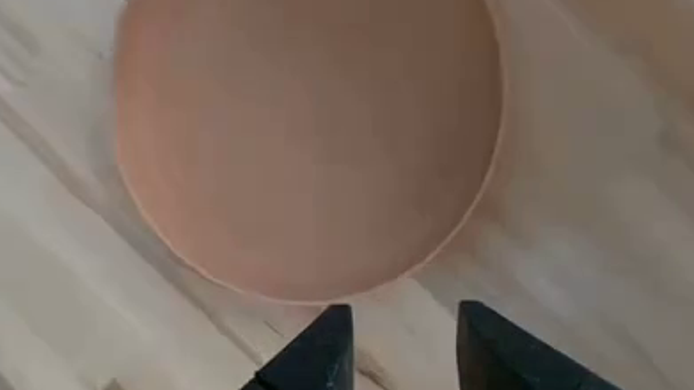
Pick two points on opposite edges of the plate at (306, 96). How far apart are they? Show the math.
Actual size ~ 19.0 cm
Opposite edges: (118, 106), (499, 106)
Size in pixels = 499 - 118 = 381 px
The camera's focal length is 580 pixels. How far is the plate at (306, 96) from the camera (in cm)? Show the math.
Distance from the camera = focal length * actual size / size in pixels = 580 * 19.0 / 381 = 28.9 cm
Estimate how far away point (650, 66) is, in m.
0.24
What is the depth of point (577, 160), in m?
0.25
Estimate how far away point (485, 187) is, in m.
0.26
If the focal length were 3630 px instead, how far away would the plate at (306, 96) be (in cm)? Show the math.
Distance from the camera = focal length * actual size / size in pixels = 3630 * 19.0 / 381 = 181.0 cm
